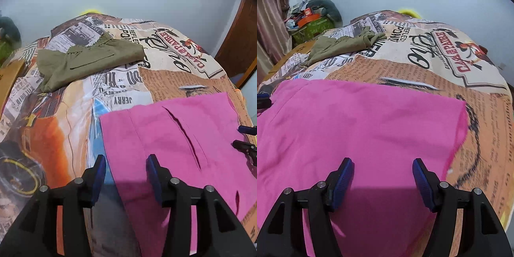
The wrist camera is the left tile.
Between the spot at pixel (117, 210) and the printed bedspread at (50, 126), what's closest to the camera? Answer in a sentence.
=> Between the spot at pixel (117, 210) and the printed bedspread at (50, 126), the one closer to the camera is the spot at pixel (117, 210).
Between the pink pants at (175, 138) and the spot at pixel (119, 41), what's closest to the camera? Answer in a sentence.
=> Between the pink pants at (175, 138) and the spot at pixel (119, 41), the one closer to the camera is the pink pants at (175, 138).
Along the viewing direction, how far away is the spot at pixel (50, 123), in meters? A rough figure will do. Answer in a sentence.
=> The spot at pixel (50, 123) sits 0.19 m from the camera.
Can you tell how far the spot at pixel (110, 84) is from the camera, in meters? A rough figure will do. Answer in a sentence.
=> In this image, the depth of the spot at pixel (110, 84) is roughly 0.25 m.
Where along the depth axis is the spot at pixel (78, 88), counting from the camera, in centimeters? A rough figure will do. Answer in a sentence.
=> The spot at pixel (78, 88) appears at a camera distance of 24 cm.
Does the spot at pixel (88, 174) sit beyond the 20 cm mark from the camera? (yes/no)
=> no
